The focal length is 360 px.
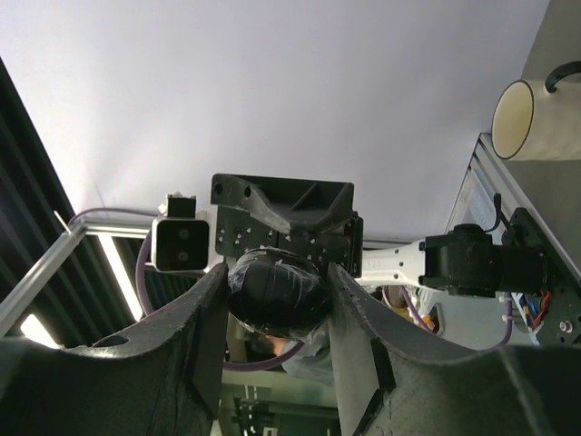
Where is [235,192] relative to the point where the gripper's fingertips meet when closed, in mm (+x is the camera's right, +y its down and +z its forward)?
(-33, -40, 92)

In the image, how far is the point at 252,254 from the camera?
0.462ft

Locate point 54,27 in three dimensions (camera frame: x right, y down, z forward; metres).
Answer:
(-0.408, -0.335, 0.609)

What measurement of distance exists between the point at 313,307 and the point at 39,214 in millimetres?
2373

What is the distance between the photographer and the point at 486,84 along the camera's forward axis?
2.002 ft

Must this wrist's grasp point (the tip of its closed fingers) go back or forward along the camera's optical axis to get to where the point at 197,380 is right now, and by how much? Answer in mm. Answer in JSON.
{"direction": "back", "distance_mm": 61}

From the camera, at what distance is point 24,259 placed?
76.37 inches

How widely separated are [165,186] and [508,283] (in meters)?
0.689

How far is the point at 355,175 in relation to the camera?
75.3cm

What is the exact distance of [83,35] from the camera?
614 mm

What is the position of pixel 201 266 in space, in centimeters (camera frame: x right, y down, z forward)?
(-7.6, 3.9, 30.6)

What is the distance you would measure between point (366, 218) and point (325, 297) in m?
0.713

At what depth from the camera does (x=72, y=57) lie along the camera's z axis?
640 millimetres

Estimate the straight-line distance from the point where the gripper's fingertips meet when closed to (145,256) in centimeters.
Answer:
20.7

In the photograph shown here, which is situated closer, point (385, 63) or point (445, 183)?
point (385, 63)

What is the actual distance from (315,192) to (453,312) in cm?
67.3

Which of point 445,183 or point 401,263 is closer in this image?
point 401,263

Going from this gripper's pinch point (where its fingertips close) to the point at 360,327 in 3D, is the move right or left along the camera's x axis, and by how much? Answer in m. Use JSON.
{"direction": "right", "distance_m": 0.021}

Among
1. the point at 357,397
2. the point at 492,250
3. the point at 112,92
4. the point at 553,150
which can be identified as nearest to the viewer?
the point at 357,397

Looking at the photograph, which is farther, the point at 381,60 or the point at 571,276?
the point at 381,60

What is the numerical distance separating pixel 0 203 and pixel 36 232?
0.912ft

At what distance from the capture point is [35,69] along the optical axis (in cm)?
65.9

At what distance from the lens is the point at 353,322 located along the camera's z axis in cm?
9.6

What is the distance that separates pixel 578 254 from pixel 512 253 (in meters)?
0.066

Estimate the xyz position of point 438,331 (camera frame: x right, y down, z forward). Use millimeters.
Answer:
(344, 257, 820)

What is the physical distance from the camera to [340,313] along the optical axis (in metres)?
0.115

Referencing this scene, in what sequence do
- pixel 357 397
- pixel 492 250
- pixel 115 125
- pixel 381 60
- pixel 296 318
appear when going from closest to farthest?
pixel 357 397
pixel 296 318
pixel 492 250
pixel 381 60
pixel 115 125
